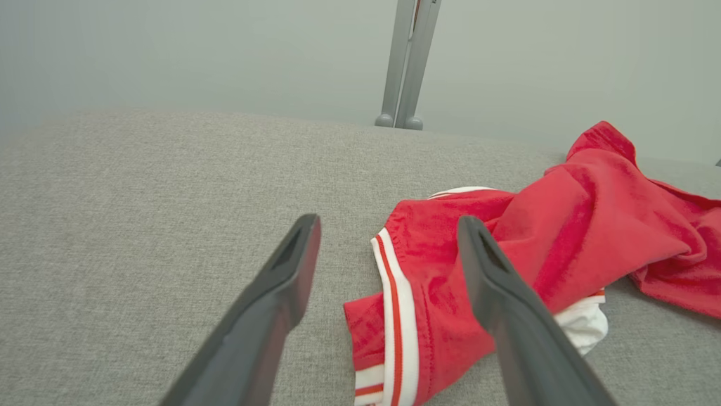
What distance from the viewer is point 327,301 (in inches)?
8.67

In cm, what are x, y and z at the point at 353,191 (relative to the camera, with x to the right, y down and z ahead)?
(-0.6, -1.1, 30.9)

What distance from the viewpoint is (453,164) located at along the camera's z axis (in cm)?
37.2

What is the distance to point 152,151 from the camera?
1.088 feet

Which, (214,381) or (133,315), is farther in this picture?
(133,315)

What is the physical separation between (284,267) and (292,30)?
26.39 inches

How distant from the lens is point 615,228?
0.224 meters

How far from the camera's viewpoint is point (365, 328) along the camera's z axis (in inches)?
7.08

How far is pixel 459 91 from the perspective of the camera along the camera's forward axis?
2.434 feet

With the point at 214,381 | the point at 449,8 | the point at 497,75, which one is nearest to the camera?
the point at 214,381

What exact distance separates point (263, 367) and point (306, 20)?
0.687 meters

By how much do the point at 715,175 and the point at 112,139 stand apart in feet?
2.537

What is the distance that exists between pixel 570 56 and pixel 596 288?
687mm

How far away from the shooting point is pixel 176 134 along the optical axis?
0.364 meters

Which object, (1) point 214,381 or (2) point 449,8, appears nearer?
(1) point 214,381

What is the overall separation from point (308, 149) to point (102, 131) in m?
0.210

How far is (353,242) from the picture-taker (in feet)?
0.853

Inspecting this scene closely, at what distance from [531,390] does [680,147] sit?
3.841 feet

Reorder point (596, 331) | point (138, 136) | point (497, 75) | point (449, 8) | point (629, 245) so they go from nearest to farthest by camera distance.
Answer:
point (596, 331), point (629, 245), point (138, 136), point (449, 8), point (497, 75)

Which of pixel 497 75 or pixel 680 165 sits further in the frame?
pixel 497 75

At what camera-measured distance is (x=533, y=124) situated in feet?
2.629

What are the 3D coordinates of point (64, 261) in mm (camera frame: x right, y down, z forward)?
(-194, 38, 227)

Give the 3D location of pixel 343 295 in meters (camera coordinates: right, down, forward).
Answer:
(-0.011, 0.061, 0.224)
